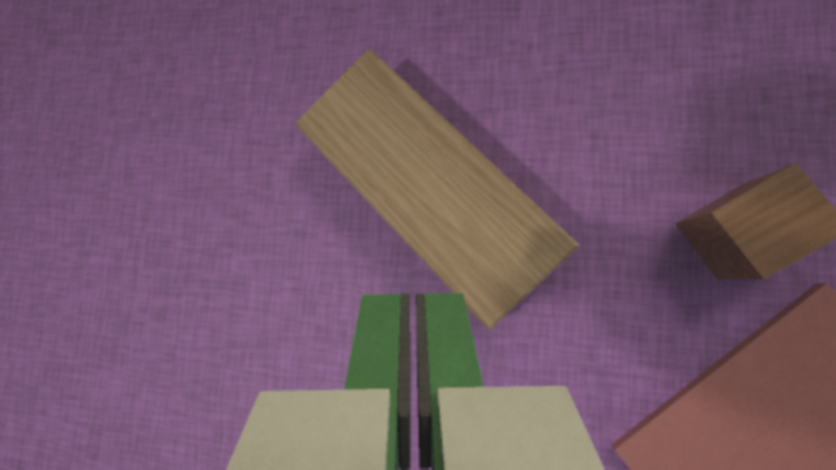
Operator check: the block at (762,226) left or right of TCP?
right
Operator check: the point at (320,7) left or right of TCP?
left
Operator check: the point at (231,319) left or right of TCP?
left
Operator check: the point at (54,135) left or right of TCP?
left
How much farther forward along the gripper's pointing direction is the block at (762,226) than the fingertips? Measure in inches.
2.1 in
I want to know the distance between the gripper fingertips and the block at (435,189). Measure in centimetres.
8.5 cm
